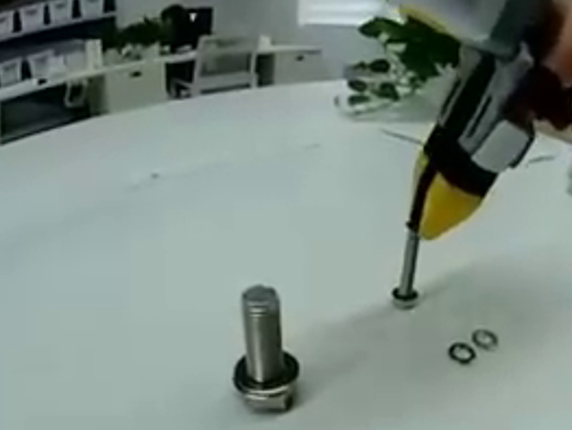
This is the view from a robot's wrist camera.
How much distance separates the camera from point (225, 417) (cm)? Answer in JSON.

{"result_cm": 23}

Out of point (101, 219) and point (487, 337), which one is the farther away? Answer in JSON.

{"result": "point (101, 219)"}

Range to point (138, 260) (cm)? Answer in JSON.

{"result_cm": 39}

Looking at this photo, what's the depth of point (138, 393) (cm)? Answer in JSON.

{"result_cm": 25}

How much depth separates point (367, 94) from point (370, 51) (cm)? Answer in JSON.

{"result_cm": 271}

